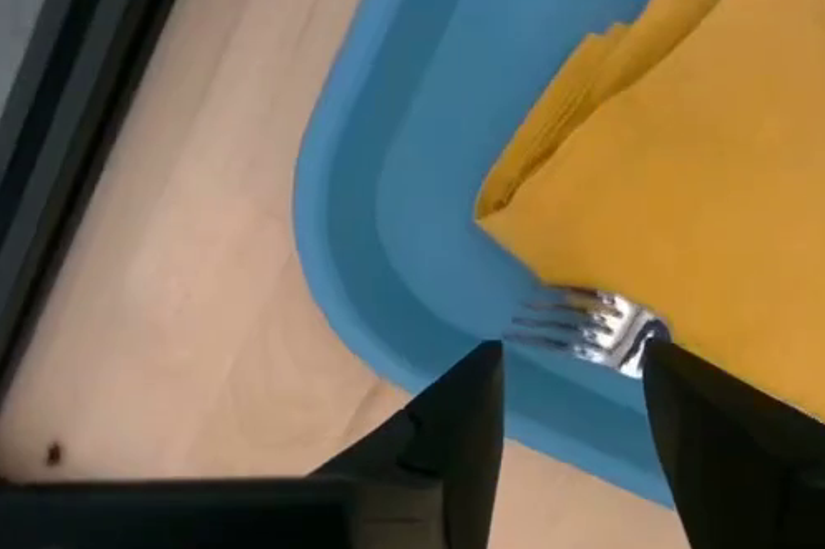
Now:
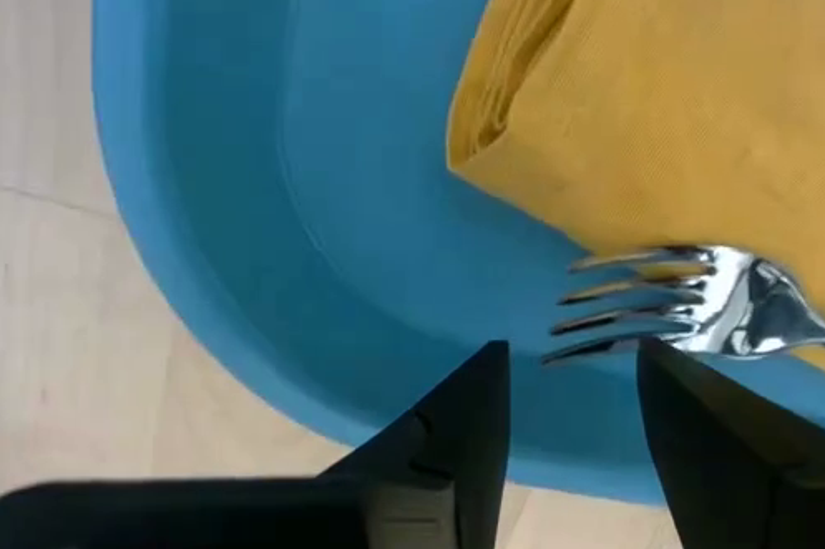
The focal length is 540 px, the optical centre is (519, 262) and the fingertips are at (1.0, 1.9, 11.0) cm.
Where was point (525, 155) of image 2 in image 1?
[517, 221]
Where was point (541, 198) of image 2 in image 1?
[522, 246]
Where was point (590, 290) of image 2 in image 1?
[542, 307]
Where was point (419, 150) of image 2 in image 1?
[458, 204]
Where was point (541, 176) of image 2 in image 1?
[524, 234]
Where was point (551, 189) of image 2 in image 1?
[528, 243]
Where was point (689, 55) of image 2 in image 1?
[617, 183]
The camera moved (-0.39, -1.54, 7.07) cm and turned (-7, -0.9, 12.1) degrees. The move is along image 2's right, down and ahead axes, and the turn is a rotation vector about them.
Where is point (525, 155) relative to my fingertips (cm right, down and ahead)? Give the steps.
Match in image 1: (517, 221)
Lens distortion: small, but there's too little parallax to triangulate reliably
Depth by eye ≈ 9.0 cm
Right of the camera = (x - centre x) · depth / focal length = (525 - 519) · 9.0 / 540 = 0.1 cm
Down from the camera = (y - centre y) · depth / focal length = (155 - 262) · 9.0 / 540 = -1.8 cm
Offset = (right, down, depth) - fingertips = (0.1, -1.8, 9.0) - (1.0, 1.9, 11.0) = (-0.9, -3.7, -2.0) cm
Is that point where the fingertips would close? no
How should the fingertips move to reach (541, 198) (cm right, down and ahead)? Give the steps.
Match in image 1: (522, 246)
Lens distortion: small
With the camera's turn undone = (522, 246) rotated by (7, 0.9, -12.1) degrees = (520, 179)
Shift in x = 520 - 541 = -21 px
Pixels from centre = 520 - 519 = 1 px
Depth = (focal length · move right - pixels from centre · move ahead) / shift = (540 · (-0.39) - 1 · 7.07) / (-21) = (-210.6 - 7.07) / (-21) = -217.67 / (-21) = 10.4 cm
Right of the camera = (x - centre x) · depth / focal length = (541 - 519) · 10.4 / 540 = 0.4 cm
Down from the camera = (y - centre y) · depth / focal length = (198 - 262) · 10.4 / 540 = -1.2 cm
Offset = (right, down, depth) - fingertips = (0.4, -1.2, 10.4) - (1.0, 1.9, 11.0) = (-0.6, -3.1, -0.6) cm
Is that point where the fingertips would close? no
